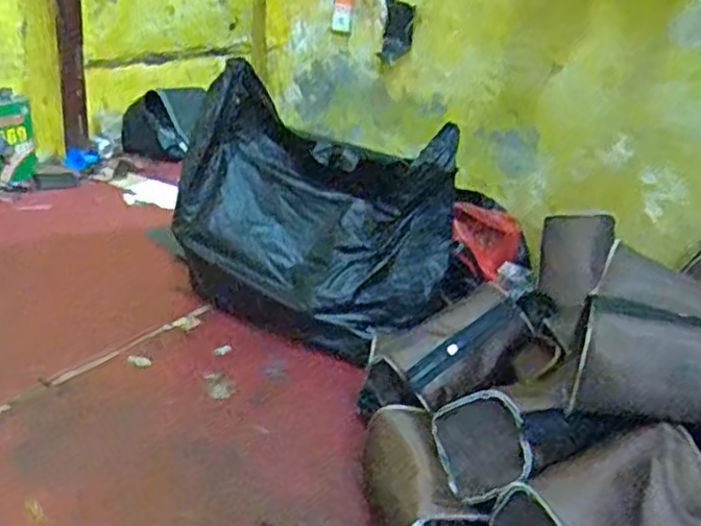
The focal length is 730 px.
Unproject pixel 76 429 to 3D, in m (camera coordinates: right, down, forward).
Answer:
(-0.440, 0.267, 1.166)

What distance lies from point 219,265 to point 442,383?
25.90 inches

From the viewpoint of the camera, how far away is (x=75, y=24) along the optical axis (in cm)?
267.0

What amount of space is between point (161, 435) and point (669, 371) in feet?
2.519

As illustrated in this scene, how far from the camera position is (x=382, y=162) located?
1477mm

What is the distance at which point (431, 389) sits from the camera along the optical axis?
110.5cm

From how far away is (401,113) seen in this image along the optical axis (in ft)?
6.353

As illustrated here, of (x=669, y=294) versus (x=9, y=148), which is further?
(x=9, y=148)

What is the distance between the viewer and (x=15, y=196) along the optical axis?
229.5 cm

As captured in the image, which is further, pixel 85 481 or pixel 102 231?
pixel 102 231

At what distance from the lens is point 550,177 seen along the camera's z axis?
1.612 metres

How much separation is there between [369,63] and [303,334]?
79.9cm

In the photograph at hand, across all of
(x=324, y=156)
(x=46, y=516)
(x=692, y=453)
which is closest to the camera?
(x=692, y=453)

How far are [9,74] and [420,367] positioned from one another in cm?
208.4

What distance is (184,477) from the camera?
3.582 feet

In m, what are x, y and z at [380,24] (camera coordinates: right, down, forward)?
(0.076, -0.606, 1.843)

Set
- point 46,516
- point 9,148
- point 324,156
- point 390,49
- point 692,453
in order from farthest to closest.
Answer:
point 9,148
point 390,49
point 324,156
point 46,516
point 692,453

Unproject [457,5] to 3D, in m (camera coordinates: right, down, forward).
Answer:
(0.245, -0.588, 1.658)

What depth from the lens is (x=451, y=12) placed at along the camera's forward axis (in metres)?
1.676

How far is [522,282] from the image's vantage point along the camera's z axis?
1.618 metres

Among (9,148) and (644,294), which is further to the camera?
(9,148)

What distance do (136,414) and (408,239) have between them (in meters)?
0.618

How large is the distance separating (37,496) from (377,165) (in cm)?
87.0
